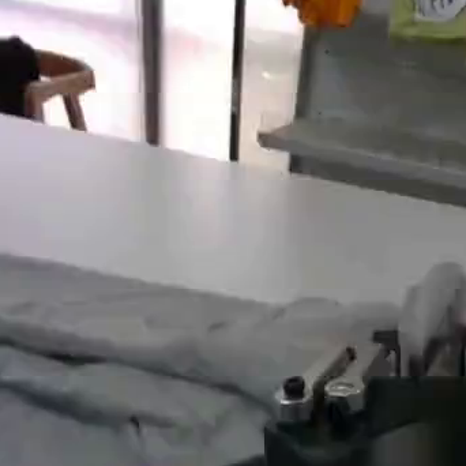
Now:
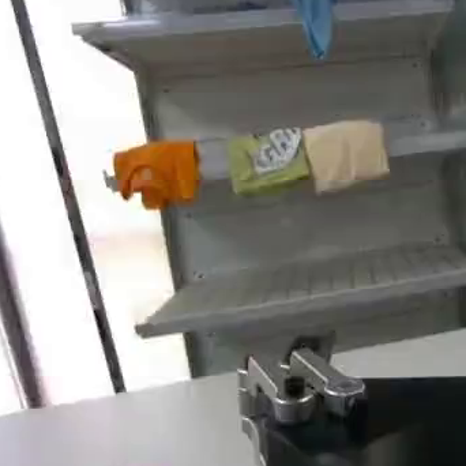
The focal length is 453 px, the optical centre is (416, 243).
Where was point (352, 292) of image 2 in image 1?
[462, 175]
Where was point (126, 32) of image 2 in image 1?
out of view
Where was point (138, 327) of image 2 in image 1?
[259, 134]
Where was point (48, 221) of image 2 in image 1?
[202, 17]
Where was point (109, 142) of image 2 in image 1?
out of view
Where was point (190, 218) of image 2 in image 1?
[328, 55]
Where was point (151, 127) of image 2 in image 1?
out of view
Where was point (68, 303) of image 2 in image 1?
[199, 101]
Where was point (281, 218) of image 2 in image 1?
[412, 84]
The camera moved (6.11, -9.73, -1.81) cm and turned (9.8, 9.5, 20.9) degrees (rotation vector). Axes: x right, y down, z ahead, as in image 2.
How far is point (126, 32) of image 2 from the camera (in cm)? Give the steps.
Same point in image 1: out of view, so can't triangulate
Depth ~ 106.4 cm
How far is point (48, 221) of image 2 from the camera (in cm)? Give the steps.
Same point in image 1: (202, 17)
Lens distortion: too large to triangulate
Depth ~ 160.2 cm
